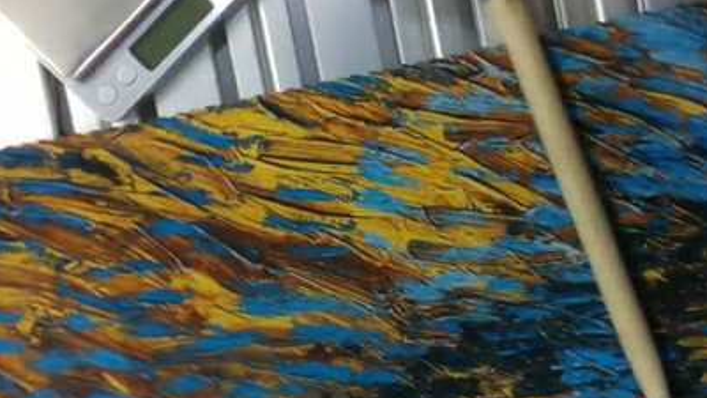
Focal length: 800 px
The direct distance between the surface at <212, 246> and the surface at <706, 112> works out to 0.244 m.
The real-world distance between the surface at <513, 165> and the surface at <18, 331> is approximately 0.247 m.
Measured in 3D, the distance from the surface at <638, 313> to the surface at <626, 195> is 0.056 m.
The depth of the surface at <638, 313> is 0.382 m.
Along the camera's viewing axis, the surface at <706, 112> is 0.386 m out.
The surface at <212, 246> appears at a camera distance of 0.378 m.
The surface at <626, 195> sits 0.386 m from the camera.
